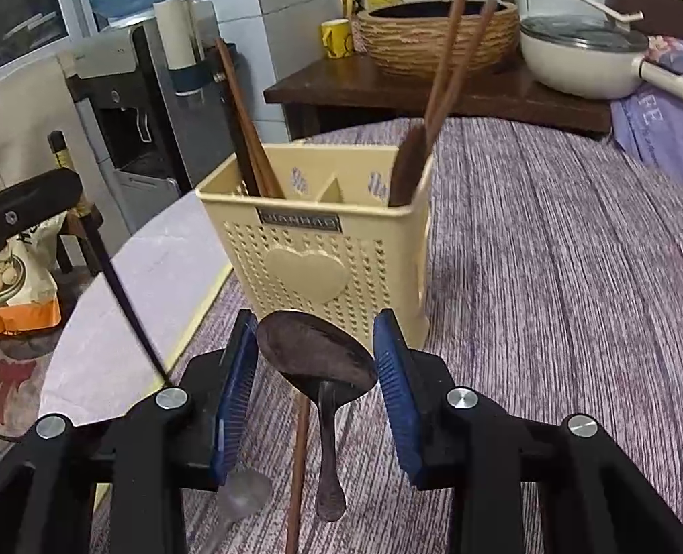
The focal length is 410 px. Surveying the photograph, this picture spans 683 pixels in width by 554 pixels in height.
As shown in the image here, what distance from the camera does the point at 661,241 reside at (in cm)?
34.7

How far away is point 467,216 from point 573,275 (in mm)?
138

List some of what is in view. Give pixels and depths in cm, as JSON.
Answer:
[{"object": "metal spoon", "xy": [318, 370], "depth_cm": 12.0}, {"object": "cream plastic utensil holder", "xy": [327, 251], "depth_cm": 24.1}, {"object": "brown chopstick", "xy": [293, 512], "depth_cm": 23.7}]

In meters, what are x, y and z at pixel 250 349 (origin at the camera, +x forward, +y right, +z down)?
(0.109, -0.024, 0.020)

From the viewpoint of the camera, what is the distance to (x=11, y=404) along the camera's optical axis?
16.76 inches

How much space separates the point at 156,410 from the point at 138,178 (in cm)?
115.0

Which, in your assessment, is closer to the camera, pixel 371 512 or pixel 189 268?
pixel 371 512

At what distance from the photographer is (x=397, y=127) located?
61.5cm

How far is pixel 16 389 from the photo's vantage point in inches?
17.52

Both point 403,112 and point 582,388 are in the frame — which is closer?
point 582,388

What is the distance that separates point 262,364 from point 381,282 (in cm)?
14.3

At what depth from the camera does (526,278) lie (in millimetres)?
355

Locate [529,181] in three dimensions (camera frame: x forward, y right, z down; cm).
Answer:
(46.8, 23.6, -11.1)

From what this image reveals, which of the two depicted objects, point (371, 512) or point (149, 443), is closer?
point (149, 443)

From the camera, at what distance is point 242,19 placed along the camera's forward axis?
2.865ft

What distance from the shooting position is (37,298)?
50.5 cm

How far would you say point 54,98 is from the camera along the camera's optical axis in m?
0.861

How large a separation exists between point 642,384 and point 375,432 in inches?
8.21
